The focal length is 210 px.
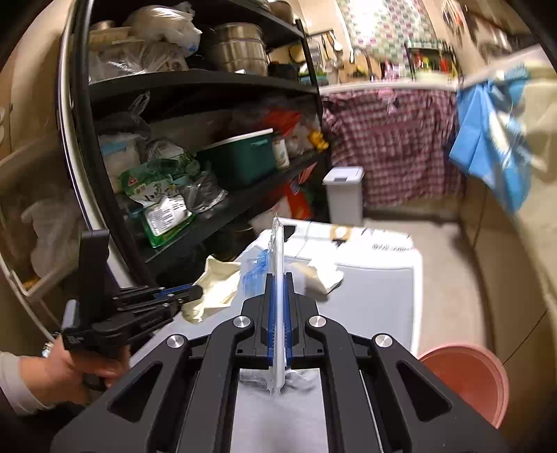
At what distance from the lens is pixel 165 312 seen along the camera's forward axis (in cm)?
17.6

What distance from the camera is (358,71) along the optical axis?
3.686 ft

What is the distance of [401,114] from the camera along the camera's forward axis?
86.8 centimetres

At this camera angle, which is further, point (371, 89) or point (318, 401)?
point (371, 89)

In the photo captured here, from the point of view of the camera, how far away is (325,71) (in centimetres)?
138.6

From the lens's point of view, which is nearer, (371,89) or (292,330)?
(292,330)

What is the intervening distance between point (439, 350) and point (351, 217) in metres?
0.908

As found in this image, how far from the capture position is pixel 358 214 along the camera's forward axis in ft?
3.603

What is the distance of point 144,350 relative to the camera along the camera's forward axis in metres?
0.328

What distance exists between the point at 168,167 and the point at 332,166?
0.989m

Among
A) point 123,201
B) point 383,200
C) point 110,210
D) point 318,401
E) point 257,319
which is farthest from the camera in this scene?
point 383,200

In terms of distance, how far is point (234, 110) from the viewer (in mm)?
812

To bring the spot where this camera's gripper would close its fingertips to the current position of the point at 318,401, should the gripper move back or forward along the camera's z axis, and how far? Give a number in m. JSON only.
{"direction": "forward", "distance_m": 0.096}

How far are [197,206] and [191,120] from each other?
1.753 feet

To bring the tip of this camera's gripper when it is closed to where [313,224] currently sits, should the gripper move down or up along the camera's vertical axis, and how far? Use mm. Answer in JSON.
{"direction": "up", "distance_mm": 48}

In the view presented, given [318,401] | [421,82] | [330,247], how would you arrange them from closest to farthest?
[318,401] → [330,247] → [421,82]

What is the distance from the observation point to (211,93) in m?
0.575

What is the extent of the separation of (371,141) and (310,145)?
0.356 m

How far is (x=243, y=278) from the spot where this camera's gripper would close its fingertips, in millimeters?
398

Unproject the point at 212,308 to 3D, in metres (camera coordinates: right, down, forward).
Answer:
(-0.078, 0.095, 0.234)

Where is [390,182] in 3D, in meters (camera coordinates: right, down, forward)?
(0.633, -0.259, 1.075)

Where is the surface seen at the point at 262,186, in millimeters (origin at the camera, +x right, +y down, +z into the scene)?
(-50, -135, 679)

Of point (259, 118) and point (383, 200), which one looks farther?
point (383, 200)

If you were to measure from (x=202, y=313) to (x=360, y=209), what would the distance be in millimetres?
1082

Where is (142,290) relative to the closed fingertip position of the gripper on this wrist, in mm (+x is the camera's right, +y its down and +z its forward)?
(-169, 40, 88)

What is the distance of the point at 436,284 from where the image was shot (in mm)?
697

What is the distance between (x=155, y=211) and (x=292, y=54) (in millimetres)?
1841
